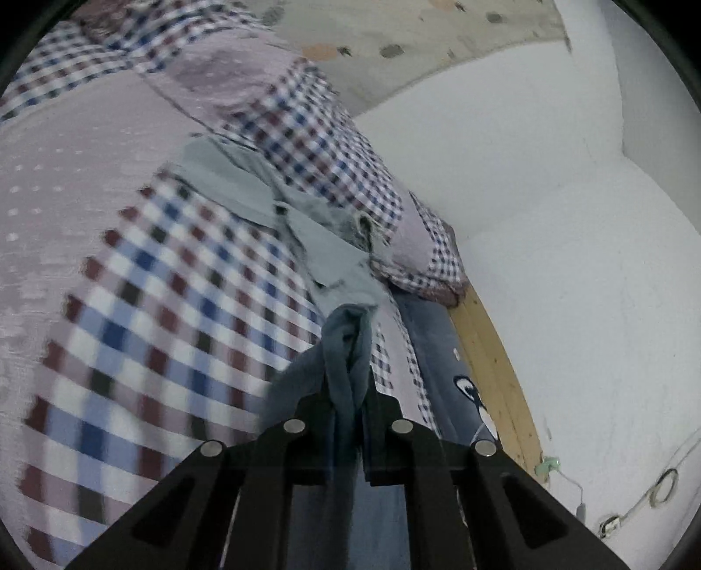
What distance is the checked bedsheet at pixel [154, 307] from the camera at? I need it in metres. Estimated at 0.213 m.
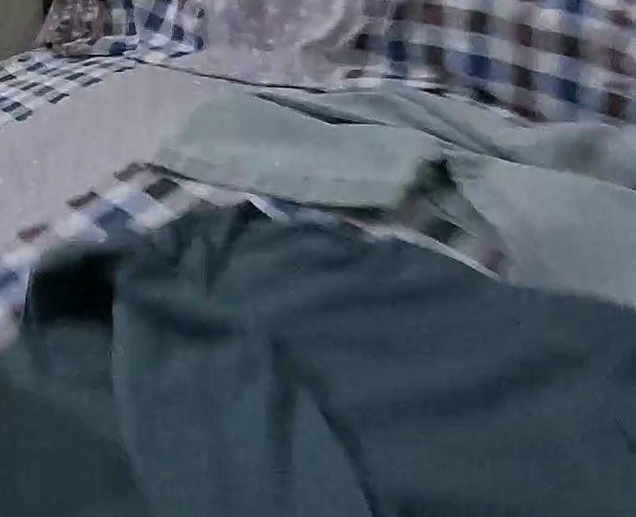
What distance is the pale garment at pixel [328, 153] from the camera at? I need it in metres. Estimated at 0.473 m.
